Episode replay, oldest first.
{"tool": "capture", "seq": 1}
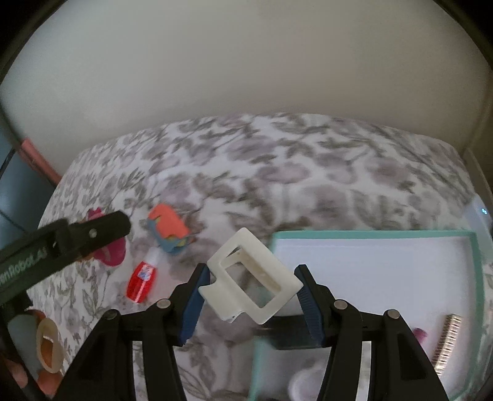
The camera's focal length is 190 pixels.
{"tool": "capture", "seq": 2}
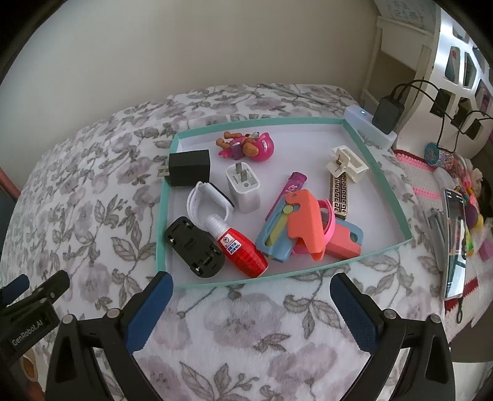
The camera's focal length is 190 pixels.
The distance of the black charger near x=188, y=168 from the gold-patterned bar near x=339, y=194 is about 0.18 metres.
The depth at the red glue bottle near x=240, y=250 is 0.17 metres.
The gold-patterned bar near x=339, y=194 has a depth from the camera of 0.21 metres.
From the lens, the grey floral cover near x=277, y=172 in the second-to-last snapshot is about 0.25 metres away.
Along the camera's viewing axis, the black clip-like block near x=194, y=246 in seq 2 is 0.18 metres out.
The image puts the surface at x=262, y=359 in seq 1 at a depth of 0.14 metres.
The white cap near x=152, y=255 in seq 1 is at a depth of 0.21 metres.
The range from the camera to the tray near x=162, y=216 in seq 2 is 0.20 metres.
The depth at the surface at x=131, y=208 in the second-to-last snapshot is 0.26 metres.
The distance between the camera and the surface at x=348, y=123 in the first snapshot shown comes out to 0.27 metres.
